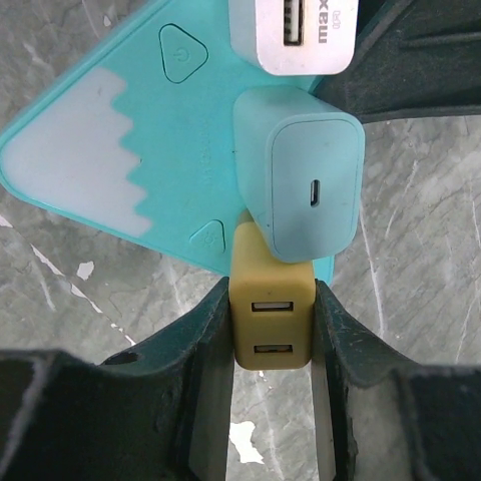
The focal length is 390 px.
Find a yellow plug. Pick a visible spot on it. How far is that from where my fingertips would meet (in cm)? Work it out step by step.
Where the fingertips would meet: at (296, 292), depth ≈ 14.9 cm
Yellow plug: at (271, 291), depth ≈ 11.8 cm
Ahead = object depth - fingertip depth = 11.8 - 14.9 = -3.1 cm
Right of the fingertips ≈ -0.8 cm
Down from the fingertips ≈ -0.4 cm
Straight-line distance = √(ahead² + right² + down²) = √((-3.1)² + (-0.8)² + (-0.4)²) = 3.2 cm
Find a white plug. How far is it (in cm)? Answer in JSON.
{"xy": [291, 37], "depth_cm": 9.4}
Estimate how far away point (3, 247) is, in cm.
16.3
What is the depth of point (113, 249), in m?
0.18
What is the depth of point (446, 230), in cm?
23.7
